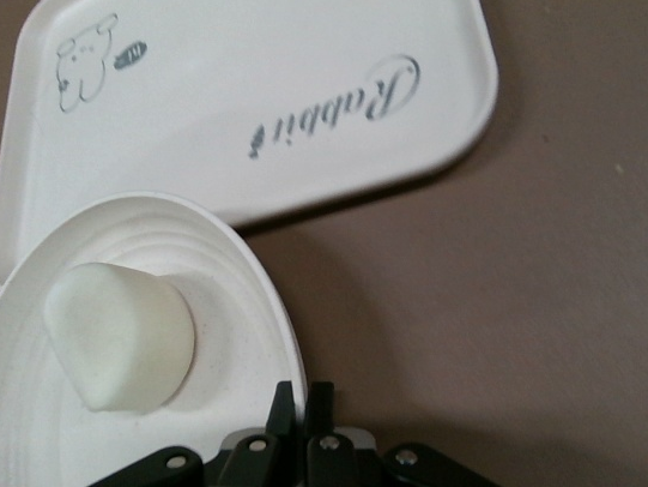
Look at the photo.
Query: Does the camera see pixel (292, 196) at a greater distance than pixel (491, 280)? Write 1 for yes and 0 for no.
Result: 1
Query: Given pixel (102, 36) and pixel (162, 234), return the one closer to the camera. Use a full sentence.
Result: Comparing how far pixel (102, 36) and pixel (162, 234) are from the camera, the nearer is pixel (162, 234).
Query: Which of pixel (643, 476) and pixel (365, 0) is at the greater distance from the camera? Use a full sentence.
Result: In terms of distance to the camera, between pixel (643, 476) and pixel (365, 0) the larger belongs to pixel (365, 0).
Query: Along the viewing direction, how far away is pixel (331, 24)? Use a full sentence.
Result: The camera is separated from pixel (331, 24) by 0.219 m.
